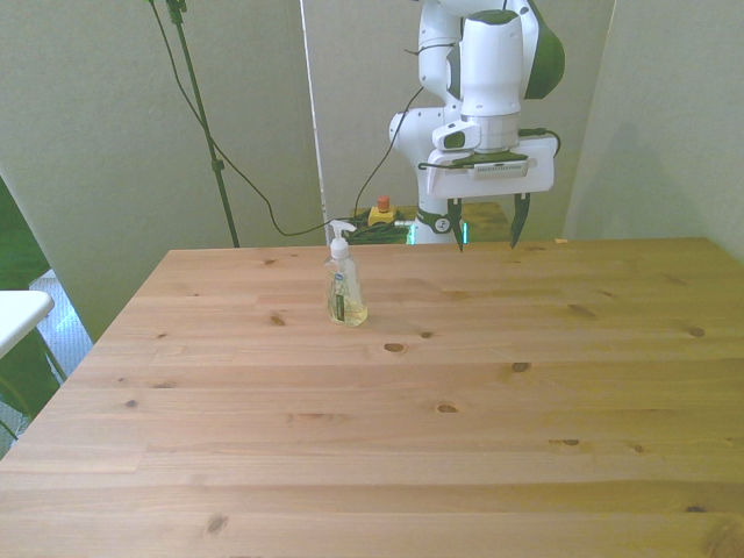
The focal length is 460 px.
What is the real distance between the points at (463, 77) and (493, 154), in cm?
11.8
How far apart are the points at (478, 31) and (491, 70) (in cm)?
5.1
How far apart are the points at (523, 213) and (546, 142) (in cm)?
11.3
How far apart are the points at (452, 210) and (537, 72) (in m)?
0.239
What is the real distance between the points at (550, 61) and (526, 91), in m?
0.052
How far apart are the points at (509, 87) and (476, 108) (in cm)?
5.1
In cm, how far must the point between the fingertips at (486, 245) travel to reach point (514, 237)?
4.7
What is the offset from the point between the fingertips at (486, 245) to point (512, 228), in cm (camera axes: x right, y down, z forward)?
3.7, -2.7, -2.0
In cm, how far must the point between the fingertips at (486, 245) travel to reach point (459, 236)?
5.4
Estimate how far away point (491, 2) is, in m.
0.788
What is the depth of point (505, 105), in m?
0.637
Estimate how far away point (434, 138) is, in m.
0.688
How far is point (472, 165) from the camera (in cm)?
70.1
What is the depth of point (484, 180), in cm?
70.8
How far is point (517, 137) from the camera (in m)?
0.670
